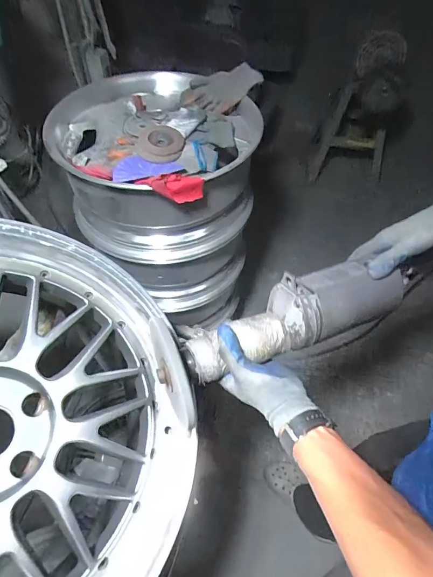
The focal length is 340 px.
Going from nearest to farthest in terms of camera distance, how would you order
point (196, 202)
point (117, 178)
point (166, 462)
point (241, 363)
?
1. point (241, 363)
2. point (166, 462)
3. point (117, 178)
4. point (196, 202)

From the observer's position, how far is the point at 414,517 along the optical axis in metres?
0.30

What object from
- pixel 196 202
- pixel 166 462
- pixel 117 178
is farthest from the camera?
pixel 196 202

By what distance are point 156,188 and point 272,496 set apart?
104.3cm

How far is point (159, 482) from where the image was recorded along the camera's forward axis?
18.54 inches

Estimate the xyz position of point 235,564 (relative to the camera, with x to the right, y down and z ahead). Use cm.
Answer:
(5.6, 82.9, 102.0)

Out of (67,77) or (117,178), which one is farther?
(67,77)

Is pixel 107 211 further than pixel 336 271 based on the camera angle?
Yes

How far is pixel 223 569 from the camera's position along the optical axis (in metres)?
1.01

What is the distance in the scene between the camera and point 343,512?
0.31m

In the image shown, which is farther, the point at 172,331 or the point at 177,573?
the point at 177,573

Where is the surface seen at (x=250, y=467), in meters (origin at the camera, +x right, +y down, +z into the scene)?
(0.117, 0.610, 1.157)

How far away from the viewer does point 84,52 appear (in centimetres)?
94.5

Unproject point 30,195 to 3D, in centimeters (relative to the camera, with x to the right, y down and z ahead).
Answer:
(-49.8, -24.9, 90.9)

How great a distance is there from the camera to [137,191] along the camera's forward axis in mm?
666

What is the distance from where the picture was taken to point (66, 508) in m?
0.39

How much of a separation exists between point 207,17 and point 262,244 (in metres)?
0.94

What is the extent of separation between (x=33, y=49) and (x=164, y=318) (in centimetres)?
94.4

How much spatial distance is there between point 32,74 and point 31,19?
15.1 centimetres

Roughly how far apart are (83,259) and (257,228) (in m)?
1.24

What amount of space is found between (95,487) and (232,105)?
0.84 metres

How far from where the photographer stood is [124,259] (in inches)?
33.13

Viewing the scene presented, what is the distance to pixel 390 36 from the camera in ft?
3.78
